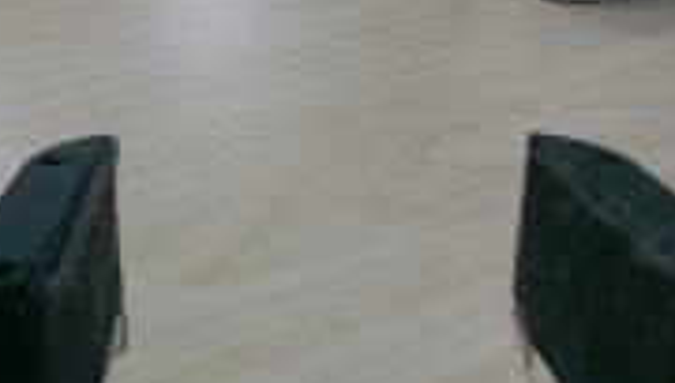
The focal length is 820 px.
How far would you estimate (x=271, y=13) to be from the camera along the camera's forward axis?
342mm

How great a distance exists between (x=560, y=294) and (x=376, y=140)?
168mm

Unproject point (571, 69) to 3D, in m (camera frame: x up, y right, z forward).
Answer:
(0.047, 0.088, 0.319)

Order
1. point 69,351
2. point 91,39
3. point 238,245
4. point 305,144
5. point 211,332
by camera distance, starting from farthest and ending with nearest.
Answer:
point 91,39 → point 305,144 → point 238,245 → point 211,332 → point 69,351

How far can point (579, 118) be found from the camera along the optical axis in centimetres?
28.6

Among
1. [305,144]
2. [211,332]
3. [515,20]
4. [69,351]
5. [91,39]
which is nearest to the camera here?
[69,351]

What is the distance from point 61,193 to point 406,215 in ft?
0.505

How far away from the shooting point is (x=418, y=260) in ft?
0.702

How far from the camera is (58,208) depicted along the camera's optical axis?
0.260 feet

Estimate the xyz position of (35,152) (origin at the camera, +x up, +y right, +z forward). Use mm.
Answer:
(12, -92, 239)

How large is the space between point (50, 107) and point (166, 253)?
88 mm

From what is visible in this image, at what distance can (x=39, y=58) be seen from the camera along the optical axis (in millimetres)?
291

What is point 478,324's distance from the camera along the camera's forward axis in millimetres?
196

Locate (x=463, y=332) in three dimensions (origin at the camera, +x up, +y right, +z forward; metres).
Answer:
(-0.032, 0.028, 0.194)

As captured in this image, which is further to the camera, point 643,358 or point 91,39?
point 91,39

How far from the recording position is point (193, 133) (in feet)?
0.836

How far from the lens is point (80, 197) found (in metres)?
0.083

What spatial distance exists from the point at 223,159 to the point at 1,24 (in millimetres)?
136

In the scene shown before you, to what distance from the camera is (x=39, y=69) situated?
0.283 metres

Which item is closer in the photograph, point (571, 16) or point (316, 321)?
point (316, 321)

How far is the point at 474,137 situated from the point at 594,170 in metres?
0.176

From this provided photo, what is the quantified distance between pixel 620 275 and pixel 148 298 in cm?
13.2

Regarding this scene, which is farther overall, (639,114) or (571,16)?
(571,16)
